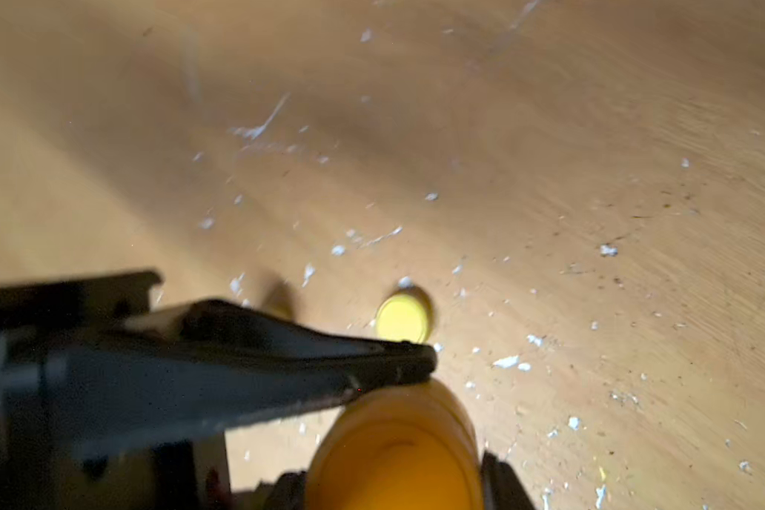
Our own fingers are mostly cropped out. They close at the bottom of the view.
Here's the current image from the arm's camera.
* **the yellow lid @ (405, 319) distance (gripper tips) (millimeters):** 208
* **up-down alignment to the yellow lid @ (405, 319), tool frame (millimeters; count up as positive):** -101
